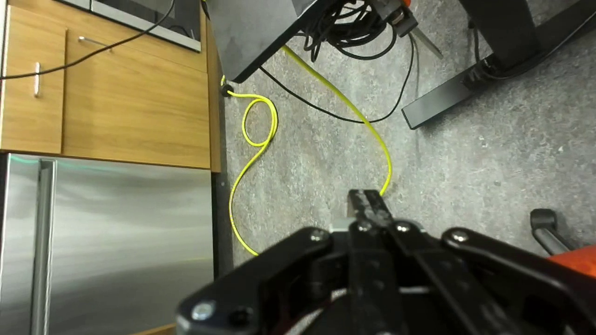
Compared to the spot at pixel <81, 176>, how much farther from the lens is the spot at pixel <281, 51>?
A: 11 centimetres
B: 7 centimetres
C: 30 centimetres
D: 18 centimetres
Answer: C
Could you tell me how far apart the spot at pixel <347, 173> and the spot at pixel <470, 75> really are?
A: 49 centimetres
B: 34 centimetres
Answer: A
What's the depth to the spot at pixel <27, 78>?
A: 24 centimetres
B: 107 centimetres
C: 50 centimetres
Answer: B
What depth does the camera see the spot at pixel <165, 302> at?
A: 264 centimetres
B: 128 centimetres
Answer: B
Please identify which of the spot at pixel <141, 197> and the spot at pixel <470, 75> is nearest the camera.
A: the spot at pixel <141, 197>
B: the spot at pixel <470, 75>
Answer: B
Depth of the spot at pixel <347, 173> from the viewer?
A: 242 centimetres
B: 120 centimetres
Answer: B
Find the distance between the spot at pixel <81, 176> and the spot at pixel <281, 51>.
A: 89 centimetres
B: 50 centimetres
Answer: A
